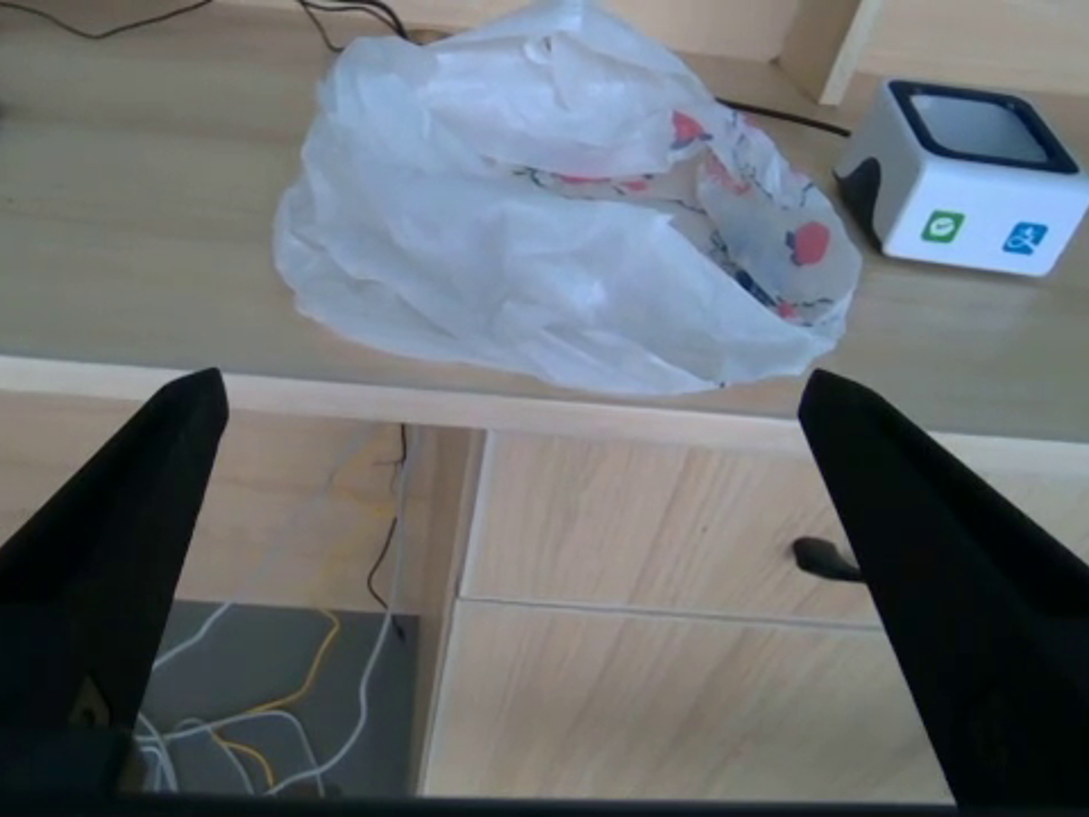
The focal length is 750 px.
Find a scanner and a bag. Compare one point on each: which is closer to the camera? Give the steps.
Scanner: at (976, 171), depth ≈ 41.3 cm
Bag: at (534, 214), depth ≈ 23.9 cm
Comparison: 23.9 < 41.3
Answer: bag
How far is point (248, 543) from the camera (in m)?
1.154
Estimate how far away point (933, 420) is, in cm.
33.6
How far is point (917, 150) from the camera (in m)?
0.421
